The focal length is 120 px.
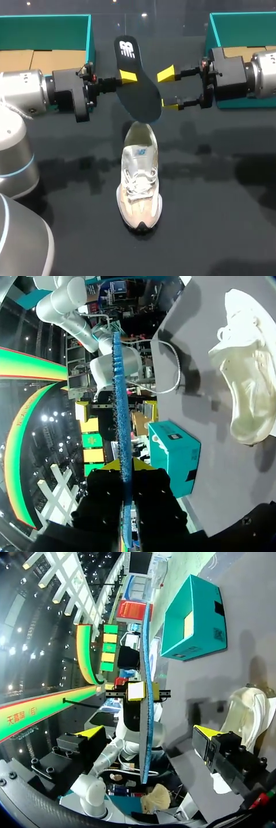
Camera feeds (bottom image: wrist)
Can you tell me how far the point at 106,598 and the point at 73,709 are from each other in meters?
7.820

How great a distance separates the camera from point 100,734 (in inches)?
4.08

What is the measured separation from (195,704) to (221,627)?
34.2 cm

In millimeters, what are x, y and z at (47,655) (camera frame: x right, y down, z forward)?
(-4600, -1617, 4709)

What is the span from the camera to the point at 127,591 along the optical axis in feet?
19.125

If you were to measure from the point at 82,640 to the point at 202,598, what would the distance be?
7573 mm

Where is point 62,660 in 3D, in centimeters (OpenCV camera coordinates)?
(-432.1, -162.8, 580.8)

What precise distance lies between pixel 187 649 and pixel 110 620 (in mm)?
8237

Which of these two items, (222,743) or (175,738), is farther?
(175,738)

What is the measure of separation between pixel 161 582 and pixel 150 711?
7221 mm

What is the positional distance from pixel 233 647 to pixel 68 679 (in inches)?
312.68

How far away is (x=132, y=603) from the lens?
6180 mm

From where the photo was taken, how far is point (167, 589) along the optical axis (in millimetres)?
3630

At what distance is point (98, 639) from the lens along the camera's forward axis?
280.74 inches

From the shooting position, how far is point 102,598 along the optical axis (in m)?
6.472

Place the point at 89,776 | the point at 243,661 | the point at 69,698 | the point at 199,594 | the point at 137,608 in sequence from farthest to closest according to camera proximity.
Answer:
the point at 69,698
the point at 137,608
the point at 89,776
the point at 199,594
the point at 243,661

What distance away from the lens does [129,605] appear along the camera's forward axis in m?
6.241

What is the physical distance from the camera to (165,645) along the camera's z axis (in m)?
0.651

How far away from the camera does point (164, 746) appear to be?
2.639 ft

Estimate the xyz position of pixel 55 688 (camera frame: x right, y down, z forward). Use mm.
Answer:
(-4681, -22, 5763)

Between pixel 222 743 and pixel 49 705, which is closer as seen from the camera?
pixel 222 743

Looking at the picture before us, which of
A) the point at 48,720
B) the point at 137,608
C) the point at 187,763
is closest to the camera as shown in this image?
the point at 187,763

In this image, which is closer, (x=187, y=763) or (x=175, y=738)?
(x=187, y=763)
